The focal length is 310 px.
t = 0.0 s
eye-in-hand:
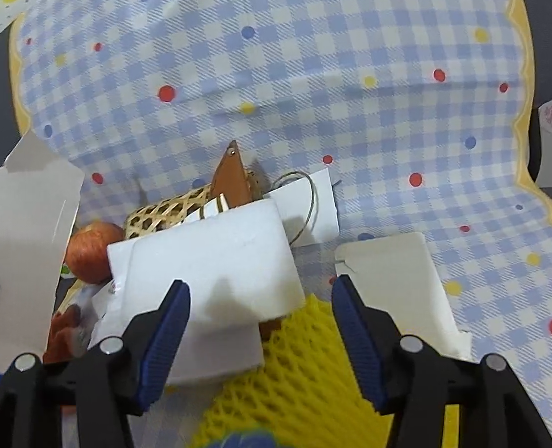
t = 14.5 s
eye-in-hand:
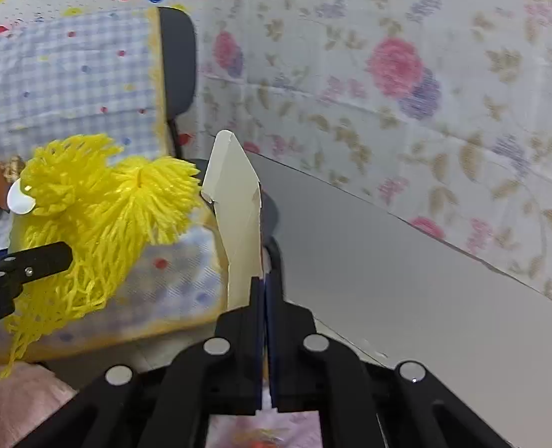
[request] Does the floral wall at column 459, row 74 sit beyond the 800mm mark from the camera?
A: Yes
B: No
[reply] B
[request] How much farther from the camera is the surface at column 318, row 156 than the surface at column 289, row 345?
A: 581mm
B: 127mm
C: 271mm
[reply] A
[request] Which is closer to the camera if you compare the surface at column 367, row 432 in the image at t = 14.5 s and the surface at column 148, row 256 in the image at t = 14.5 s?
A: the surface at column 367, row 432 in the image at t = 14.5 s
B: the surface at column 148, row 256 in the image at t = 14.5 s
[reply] A
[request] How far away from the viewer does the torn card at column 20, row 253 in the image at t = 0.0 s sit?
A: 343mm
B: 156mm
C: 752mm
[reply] B
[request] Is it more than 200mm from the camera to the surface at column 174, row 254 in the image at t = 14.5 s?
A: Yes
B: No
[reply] A
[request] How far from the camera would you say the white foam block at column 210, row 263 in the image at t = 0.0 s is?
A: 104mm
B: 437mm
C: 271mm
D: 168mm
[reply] D
